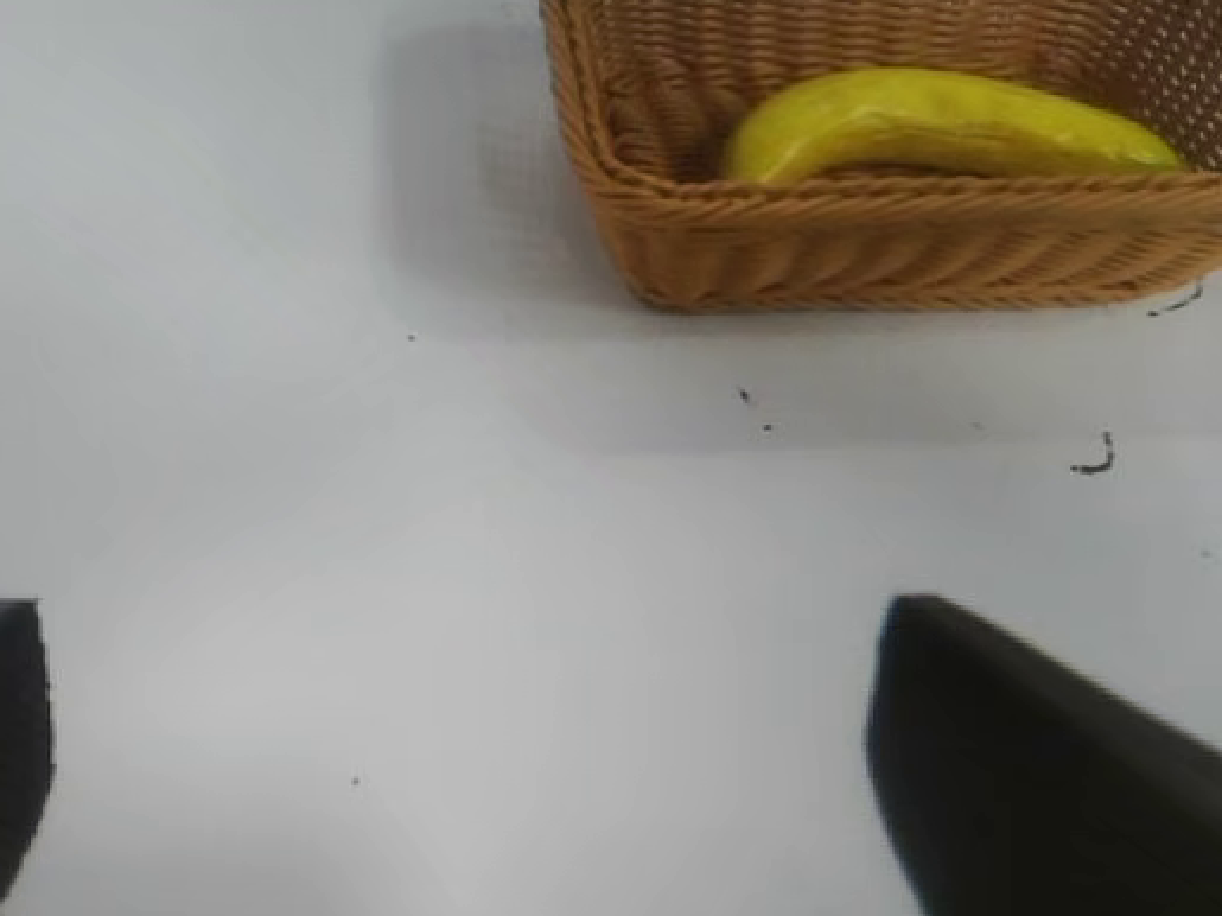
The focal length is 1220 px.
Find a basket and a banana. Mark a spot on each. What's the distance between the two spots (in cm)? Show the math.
Basket: at (841, 262), depth: about 44.3 cm
Banana: at (952, 126), depth: about 47.8 cm
Difference in the image plane: about 7.8 cm
Depth difference = 47.8 - 44.3 = 3.5 cm
Straight-line distance = sqrt(difference in the image plane^2 + depth difference^2) = sqrt(7.8^2 + 3.5^2) = 8.5 cm
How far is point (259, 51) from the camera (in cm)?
58.8
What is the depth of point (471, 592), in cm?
40.5
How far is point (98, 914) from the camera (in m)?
0.338
